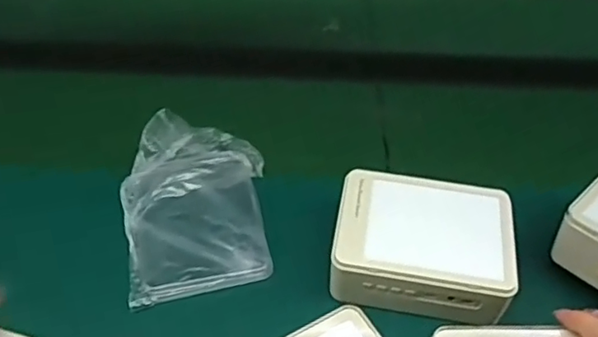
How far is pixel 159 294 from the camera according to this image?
1.578 feet

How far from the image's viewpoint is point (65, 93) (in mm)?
855

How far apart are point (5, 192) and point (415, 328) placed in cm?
60.5

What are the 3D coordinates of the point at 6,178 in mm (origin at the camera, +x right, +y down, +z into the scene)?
(-397, 13, 808)

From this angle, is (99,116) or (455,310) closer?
(455,310)

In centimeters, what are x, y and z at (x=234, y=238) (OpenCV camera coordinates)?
(-5.7, 6.2, 52.5)

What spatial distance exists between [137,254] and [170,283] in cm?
4.2

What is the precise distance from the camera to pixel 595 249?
1.511 ft

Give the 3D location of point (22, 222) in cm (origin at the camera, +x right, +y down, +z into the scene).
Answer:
(-38.0, 7.5, 82.0)

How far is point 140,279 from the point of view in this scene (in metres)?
0.482

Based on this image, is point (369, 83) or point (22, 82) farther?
point (22, 82)

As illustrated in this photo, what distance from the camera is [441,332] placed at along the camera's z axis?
0.410m

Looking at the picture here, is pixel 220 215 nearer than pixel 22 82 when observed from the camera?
Yes

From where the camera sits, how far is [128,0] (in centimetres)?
86.4

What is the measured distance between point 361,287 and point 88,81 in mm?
584

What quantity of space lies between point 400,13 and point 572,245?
17.35 inches

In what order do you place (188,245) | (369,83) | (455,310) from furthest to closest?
(369,83), (188,245), (455,310)

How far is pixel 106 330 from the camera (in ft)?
2.828

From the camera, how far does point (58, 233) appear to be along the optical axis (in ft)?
2.787

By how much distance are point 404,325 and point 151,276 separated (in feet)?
0.687

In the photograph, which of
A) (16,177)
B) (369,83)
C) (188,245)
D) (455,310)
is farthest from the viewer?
(16,177)

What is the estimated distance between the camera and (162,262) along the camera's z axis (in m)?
0.503

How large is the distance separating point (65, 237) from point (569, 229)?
67.4 cm
